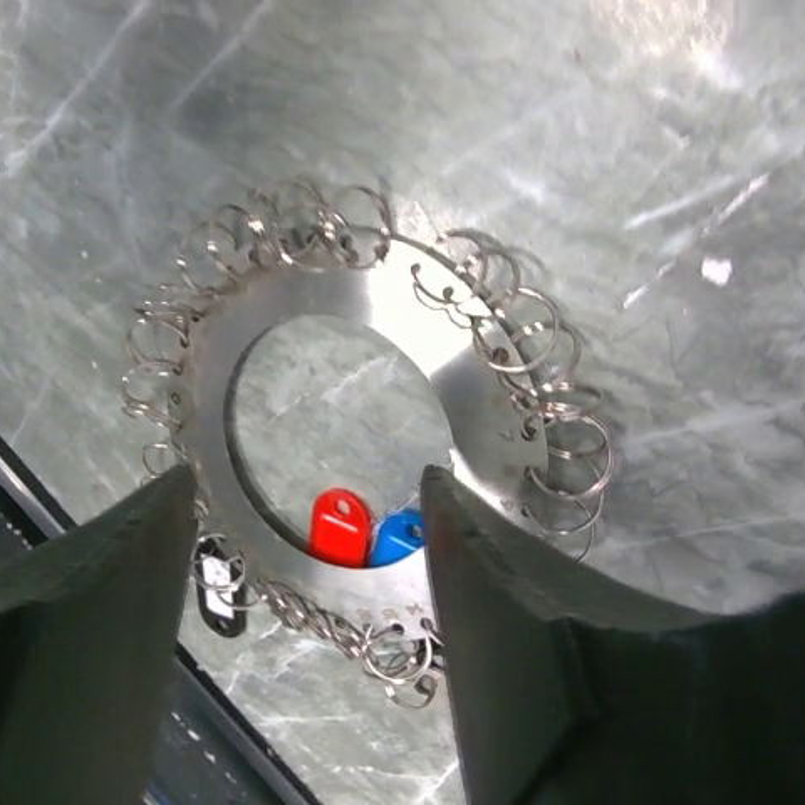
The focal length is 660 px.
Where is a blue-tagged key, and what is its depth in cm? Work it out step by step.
Pixel: (401, 535)
Edges: (384, 520), (403, 557)
Span in pixels = sqrt((403 - 384)^2 + (557 - 520)^2) = 42 px
Real span ≈ 1.4 cm
Depth = focal length * real span / span in pixels = 660 * 1.4 / 42 = 22.0 cm
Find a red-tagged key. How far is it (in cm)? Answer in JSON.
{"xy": [341, 524], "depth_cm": 22.8}
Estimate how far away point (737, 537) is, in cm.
16.9
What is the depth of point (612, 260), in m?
0.16
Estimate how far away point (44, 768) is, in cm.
7.4
